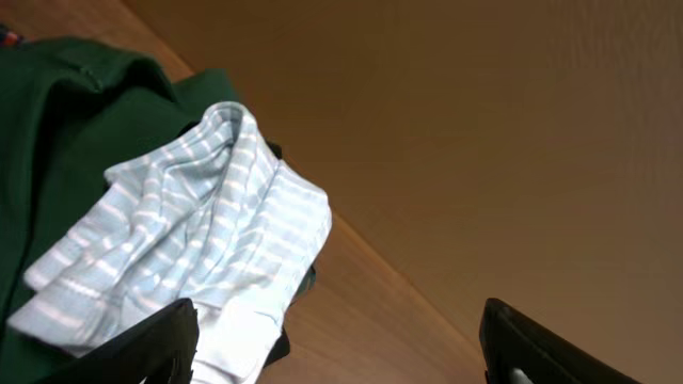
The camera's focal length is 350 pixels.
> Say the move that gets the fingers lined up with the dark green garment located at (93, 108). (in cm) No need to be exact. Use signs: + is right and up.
-12, +4
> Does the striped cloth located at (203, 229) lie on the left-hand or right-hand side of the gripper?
left
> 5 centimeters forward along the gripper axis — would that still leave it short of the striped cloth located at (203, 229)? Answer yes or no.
yes
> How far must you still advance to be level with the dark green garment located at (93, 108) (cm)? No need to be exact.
10
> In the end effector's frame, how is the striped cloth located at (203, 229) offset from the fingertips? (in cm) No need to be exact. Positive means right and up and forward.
-7, -2, +8
